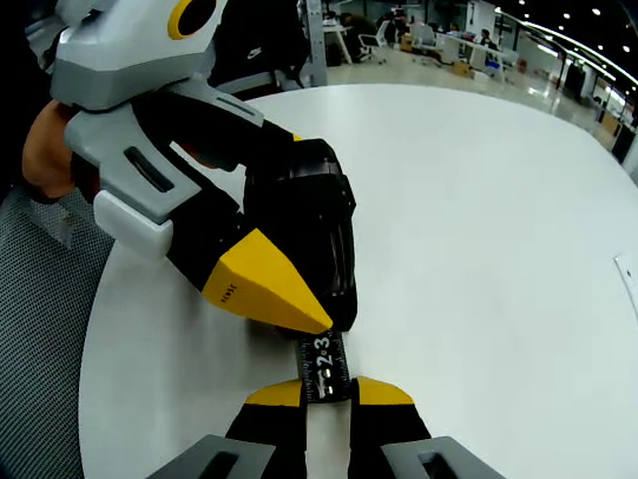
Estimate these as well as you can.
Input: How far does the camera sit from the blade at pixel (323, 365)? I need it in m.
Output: 0.107 m from the camera.
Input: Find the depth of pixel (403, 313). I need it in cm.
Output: Its depth is about 14.2 cm.
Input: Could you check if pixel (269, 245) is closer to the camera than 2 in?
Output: no
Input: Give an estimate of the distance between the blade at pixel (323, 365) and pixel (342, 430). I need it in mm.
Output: Close to 43 mm.
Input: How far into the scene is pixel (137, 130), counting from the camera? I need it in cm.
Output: Somewhere near 8.3 cm.
